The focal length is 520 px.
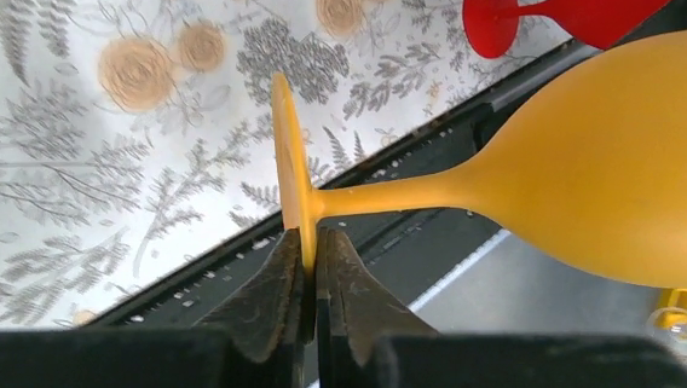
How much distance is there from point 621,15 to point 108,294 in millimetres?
356

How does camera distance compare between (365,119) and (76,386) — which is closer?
(76,386)

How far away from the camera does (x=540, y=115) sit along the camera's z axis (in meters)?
0.148

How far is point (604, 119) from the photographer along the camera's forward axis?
0.136 metres

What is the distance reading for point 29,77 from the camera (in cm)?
24.8

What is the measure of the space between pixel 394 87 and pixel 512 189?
262mm

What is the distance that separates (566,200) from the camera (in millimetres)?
138

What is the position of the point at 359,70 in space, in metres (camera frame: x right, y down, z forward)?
(0.011, -0.089, 0.371)

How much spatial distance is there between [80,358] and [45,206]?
0.267 meters

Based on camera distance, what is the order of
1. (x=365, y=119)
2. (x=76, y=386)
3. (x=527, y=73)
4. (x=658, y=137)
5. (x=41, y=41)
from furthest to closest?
(x=527, y=73), (x=365, y=119), (x=41, y=41), (x=658, y=137), (x=76, y=386)

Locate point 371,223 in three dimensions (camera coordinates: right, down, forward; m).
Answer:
(0.021, 0.022, 0.400)

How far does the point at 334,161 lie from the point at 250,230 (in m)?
0.078

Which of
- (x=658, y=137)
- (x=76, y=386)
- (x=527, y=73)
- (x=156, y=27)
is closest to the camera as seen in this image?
(x=76, y=386)

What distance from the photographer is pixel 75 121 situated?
264 mm

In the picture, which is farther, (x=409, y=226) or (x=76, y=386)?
(x=409, y=226)

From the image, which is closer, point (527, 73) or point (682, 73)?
point (682, 73)

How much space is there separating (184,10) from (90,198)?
11.8 centimetres

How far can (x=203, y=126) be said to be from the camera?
30.7 cm

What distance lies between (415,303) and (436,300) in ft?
0.080

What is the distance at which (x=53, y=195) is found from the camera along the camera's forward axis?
0.864 feet

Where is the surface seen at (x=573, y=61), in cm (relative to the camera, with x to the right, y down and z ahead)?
(23.6, -13.6, 53.3)

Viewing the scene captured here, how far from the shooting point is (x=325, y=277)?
105mm

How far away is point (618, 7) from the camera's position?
0.332 metres
